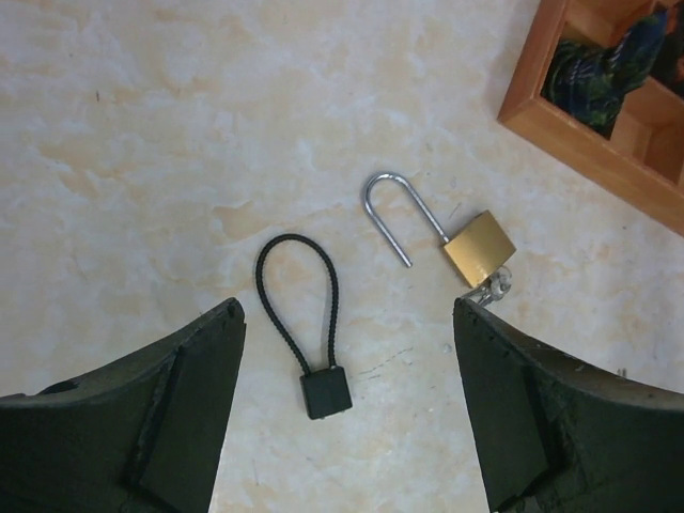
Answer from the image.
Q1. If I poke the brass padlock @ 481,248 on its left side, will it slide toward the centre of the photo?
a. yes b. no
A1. b

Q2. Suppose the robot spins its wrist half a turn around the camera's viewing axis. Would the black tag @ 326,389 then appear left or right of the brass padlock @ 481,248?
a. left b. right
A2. b

